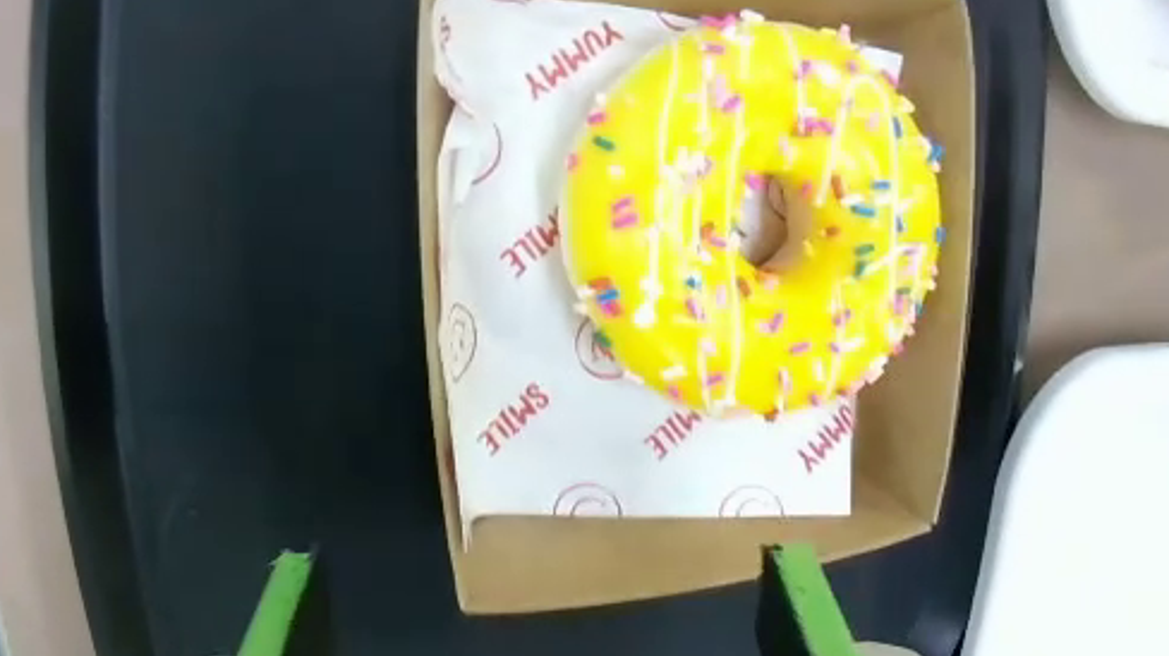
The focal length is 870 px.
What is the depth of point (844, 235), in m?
0.182
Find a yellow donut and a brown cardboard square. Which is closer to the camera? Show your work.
Yellow donut: at (748, 99), depth ≈ 17.2 cm
Brown cardboard square: at (523, 561), depth ≈ 19.6 cm
Comparison: 17.2 < 19.6
Closer: yellow donut
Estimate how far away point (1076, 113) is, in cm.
24.1
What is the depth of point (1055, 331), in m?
0.255
